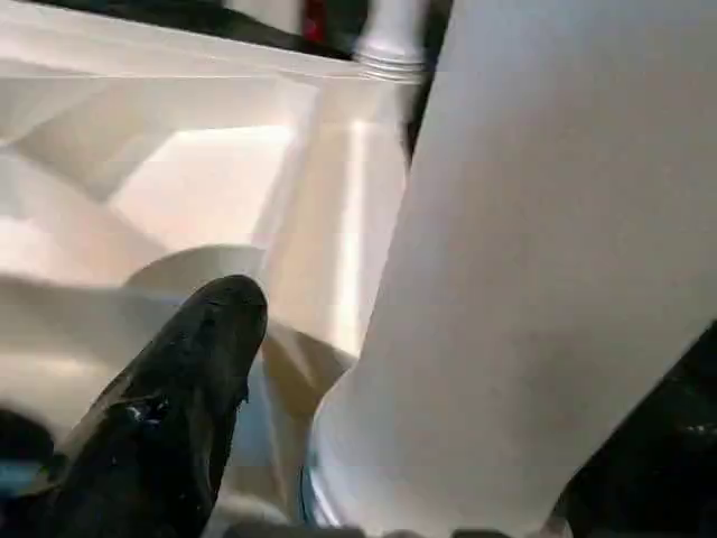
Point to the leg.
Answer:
(537, 258)

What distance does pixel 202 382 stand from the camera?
6.9 centimetres
